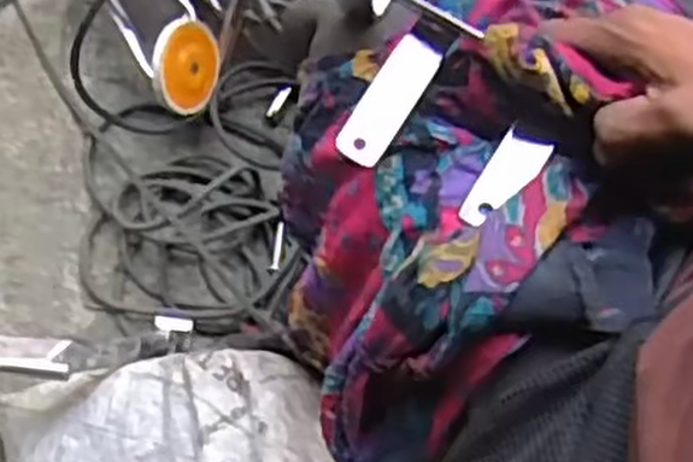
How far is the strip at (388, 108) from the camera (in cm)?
52.1
